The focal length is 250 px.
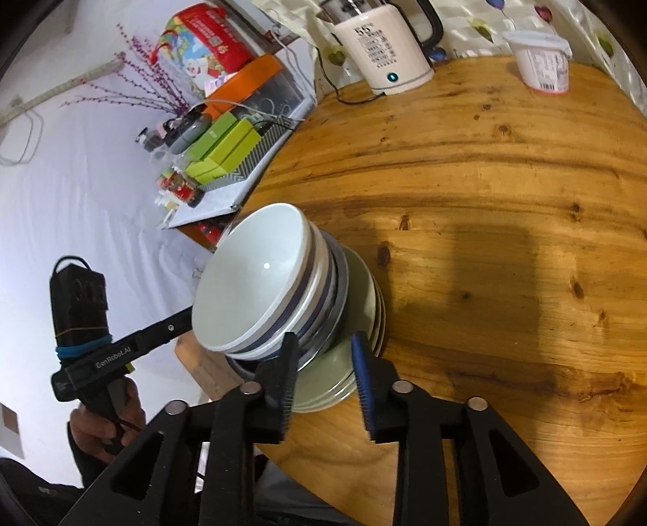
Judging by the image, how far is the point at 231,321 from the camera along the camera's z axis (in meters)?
0.158

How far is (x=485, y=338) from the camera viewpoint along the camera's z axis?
141 mm

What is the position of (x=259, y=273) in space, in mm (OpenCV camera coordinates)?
(-49, 8, 187)

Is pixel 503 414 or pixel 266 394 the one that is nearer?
pixel 266 394

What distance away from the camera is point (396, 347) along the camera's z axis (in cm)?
17.7

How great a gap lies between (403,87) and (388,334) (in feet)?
1.457

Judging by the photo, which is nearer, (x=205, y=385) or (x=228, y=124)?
(x=205, y=385)

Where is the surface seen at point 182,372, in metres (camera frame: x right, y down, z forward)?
(-0.753, 0.576, 1.086)

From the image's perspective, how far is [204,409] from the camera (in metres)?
0.067

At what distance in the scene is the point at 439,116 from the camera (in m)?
0.285

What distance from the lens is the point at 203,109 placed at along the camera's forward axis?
0.559 metres

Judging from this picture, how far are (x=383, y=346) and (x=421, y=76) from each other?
47.5cm

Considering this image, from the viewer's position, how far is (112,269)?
32.83 inches

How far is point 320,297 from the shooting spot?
0.462 feet

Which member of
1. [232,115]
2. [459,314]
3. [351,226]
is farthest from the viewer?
[232,115]

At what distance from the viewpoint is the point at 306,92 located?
695 mm

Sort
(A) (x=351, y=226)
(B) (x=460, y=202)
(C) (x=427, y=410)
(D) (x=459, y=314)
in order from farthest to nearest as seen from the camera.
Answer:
(A) (x=351, y=226)
(B) (x=460, y=202)
(D) (x=459, y=314)
(C) (x=427, y=410)

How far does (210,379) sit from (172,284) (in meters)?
0.990

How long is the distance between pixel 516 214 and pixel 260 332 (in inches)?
8.55

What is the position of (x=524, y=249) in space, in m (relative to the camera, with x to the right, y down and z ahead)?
(0.158, -0.013, 0.150)

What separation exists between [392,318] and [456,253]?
0.076 m

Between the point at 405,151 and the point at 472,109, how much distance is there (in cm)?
13.1

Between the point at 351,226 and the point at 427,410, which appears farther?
the point at 351,226
